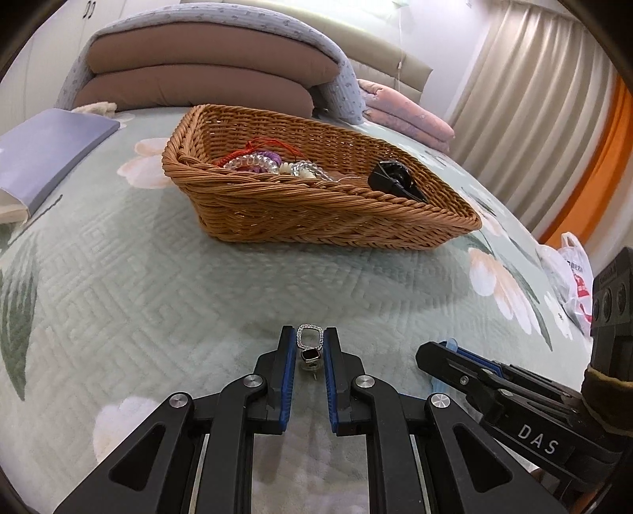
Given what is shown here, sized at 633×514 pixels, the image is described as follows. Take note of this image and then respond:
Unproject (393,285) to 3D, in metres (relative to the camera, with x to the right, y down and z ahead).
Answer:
(0.066, 0.012, 0.189)

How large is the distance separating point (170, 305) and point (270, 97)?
21.32 inches

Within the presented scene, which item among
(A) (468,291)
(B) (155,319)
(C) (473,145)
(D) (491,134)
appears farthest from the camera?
(C) (473,145)

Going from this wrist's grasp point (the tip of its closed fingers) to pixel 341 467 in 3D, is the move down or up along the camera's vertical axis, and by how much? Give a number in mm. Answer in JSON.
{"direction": "down", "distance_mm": 60}

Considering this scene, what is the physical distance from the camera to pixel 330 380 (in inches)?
3.33

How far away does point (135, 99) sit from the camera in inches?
12.95

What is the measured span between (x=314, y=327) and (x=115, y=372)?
107mm

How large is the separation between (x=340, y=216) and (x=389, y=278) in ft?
0.238

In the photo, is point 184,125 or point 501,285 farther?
point 501,285

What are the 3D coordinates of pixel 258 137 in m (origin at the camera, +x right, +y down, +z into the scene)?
(-0.061, -0.149, 0.241)

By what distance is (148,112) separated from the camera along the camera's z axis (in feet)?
1.136

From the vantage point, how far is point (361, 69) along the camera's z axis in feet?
4.091

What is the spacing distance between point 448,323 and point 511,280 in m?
0.238

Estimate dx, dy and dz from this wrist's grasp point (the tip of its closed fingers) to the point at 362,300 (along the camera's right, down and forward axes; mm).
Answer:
(35, -14, 35)

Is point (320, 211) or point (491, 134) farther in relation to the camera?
point (491, 134)

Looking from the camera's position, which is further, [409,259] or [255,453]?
[409,259]

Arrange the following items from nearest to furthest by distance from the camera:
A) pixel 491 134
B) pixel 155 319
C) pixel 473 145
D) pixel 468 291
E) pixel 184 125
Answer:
pixel 155 319 < pixel 184 125 < pixel 468 291 < pixel 491 134 < pixel 473 145

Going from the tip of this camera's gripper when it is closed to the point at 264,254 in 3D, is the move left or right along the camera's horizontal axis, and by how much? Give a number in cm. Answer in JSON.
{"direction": "left", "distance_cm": 3.3}

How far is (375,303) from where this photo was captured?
0.168m

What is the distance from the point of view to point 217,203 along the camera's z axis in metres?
0.117

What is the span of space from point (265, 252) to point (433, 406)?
139 millimetres

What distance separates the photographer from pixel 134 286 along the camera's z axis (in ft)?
0.382

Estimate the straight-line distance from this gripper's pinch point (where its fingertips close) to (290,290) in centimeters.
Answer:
3.3

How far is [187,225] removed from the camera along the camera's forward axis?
0.530 feet

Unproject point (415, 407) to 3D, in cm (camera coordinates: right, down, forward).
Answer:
(3.6, 4.7, 7.0)

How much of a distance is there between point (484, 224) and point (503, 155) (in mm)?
1528

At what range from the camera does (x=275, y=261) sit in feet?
0.543
